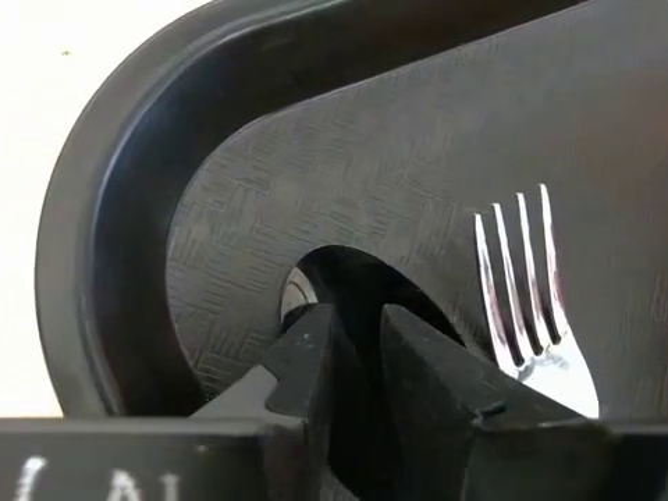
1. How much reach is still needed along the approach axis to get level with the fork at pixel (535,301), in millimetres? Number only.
15
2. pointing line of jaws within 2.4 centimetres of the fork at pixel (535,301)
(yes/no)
No.
